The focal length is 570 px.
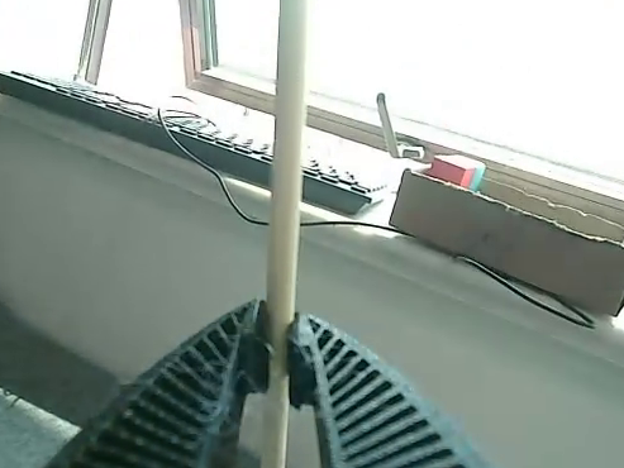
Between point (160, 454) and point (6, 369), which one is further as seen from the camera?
point (6, 369)

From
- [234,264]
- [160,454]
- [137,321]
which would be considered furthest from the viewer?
[137,321]

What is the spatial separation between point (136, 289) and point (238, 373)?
54.7 centimetres

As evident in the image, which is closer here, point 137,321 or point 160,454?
point 160,454

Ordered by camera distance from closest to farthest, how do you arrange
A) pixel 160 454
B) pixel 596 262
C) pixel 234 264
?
1. pixel 160 454
2. pixel 596 262
3. pixel 234 264

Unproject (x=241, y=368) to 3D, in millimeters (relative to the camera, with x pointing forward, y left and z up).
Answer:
(112, 14, -26)

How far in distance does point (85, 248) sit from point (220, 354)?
584mm

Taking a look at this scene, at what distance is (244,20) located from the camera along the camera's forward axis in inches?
35.10

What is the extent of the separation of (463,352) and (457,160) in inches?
6.59

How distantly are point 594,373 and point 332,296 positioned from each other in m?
0.219

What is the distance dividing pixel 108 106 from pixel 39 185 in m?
0.166

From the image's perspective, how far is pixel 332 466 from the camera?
8.4 centimetres

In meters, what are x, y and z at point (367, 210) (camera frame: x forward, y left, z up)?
(0.486, -0.048, 0.020)

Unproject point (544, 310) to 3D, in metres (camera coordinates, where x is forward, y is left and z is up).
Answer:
(0.409, -0.166, -0.054)

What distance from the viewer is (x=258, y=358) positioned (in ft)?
0.388

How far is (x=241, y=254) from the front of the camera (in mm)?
556

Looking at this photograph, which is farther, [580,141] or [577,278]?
[580,141]

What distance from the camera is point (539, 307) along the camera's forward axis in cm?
41.1

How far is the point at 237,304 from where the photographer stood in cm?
57.2

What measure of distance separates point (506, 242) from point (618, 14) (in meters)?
0.418

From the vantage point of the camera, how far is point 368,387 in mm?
100

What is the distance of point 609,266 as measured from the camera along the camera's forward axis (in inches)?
15.22

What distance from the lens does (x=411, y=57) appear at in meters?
0.790
